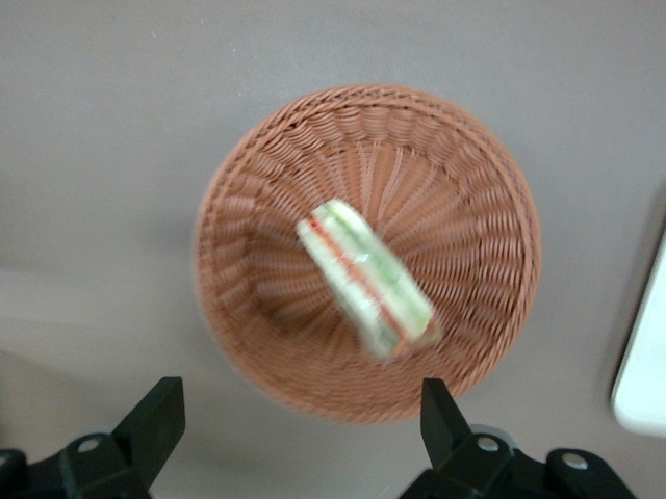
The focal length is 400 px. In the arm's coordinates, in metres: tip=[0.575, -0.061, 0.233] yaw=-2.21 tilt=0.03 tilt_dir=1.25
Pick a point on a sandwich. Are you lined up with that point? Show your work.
Sandwich: pixel (363, 277)
Where the gripper would land: (329, 265)
Offset right in the picture ≈ 0.029 m
Offset up in the picture ≈ 0.011 m, after correcting for the viewing angle (in raw pixels, the point is below the landing spot)
Picture right, in the arm's axes = (cos(yaw), sin(yaw)) = (cos(-2.21), sin(-2.21)) = (-0.597, -0.803)
Picture up, in the arm's axes = (-sin(yaw), cos(yaw)) = (0.803, -0.597)
Move = offset right × picture right + offset up × picture up = 0.029 × (-0.597, -0.803) + 0.011 × (0.803, -0.597) = (-0.008, -0.030) m
Target = tip + move = (0.575, -0.061) + (-0.008, -0.030) = (0.567, -0.091) m
Distance to move = √((-0.008)² + (-0.030)²) = 0.031 m
Lined up (within 0.02 m)? 0.031 ≥ 0.02, so no
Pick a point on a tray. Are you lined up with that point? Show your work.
Tray: pixel (643, 364)
Where the gripper would land: (329, 265)
Offset right in the picture ≈ 0.320 m
Offset up in the picture ≈ -0.106 m
Picture right, in the arm's axes = (cos(yaw), sin(yaw)) = (cos(-2.21), sin(-2.21)) = (-0.597, -0.803)
Picture up, in the arm's axes = (-sin(yaw), cos(yaw)) = (0.803, -0.597)
Move = offset right × picture right + offset up × picture up = 0.320 × (-0.597, -0.803) + (-0.106) × (0.803, -0.597) = (-0.276, -0.194) m
Target = tip + move = (0.575, -0.061) + (-0.276, -0.194) = (0.299, -0.255) m
Distance to move = √((-0.276)² + (-0.194)²) = 0.337 m
Lined up (within 0.02 m)? 0.337 ≥ 0.02, so no
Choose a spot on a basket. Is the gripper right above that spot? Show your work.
Basket: pixel (261, 187)
Where the gripper would land: (329, 265)
Offset right in the picture ≈ -0.059 m
Offset up in the picture ≈ 0.077 m
Picture right, in the arm's axes = (cos(yaw), sin(yaw)) = (cos(-2.21), sin(-2.21)) = (-0.597, -0.803)
Picture up, in the arm's axes = (-sin(yaw), cos(yaw)) = (0.803, -0.597)
Move = offset right × picture right + offset up × picture up = -0.059 × (-0.597, -0.803) + 0.077 × (0.803, -0.597) = (0.097, 0.001) m
Target = tip + move = (0.575, -0.061) + (0.097, 0.001) = (0.672, -0.060) m
Distance to move = √(0.097² + 0.001²) = 0.097 m
Lined up (within 0.02 m)? 0.097 ≥ 0.02, so no
